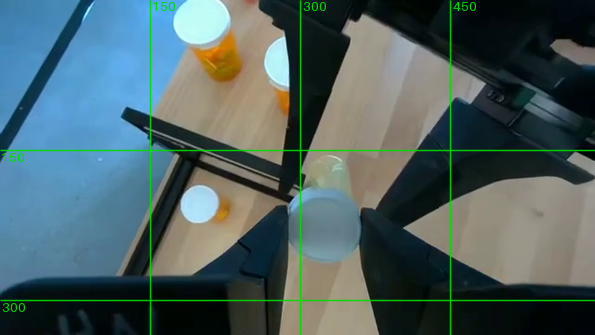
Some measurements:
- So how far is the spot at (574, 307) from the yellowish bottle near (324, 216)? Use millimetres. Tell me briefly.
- 67 mm
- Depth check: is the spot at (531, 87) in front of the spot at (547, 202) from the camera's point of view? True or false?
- True
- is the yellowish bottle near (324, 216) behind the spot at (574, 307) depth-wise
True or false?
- True
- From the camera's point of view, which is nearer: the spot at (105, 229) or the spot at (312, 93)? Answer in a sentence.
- The spot at (312, 93) is closer to the camera.
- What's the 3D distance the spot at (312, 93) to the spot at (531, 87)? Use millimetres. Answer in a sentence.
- I get 81 mm.
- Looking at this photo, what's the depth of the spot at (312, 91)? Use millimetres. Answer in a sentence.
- I'd say 124 mm.
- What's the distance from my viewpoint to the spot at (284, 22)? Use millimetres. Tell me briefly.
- Around 113 mm.
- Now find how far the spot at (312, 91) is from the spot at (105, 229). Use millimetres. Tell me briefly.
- Best guess: 1347 mm.
